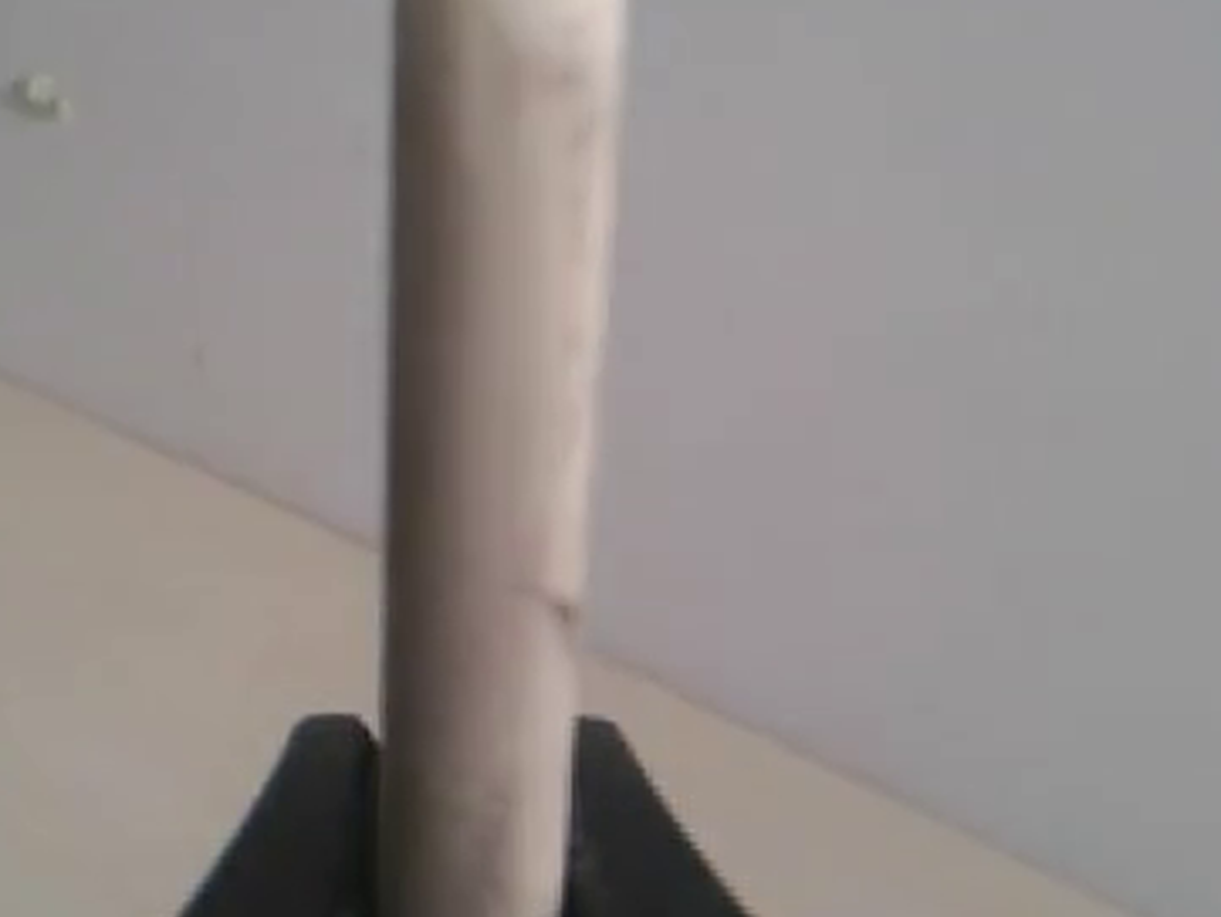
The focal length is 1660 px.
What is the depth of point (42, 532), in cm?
61.0
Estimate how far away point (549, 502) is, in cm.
8.2
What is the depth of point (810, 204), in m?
0.50
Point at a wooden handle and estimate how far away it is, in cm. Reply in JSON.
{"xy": [509, 1], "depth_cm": 7.6}
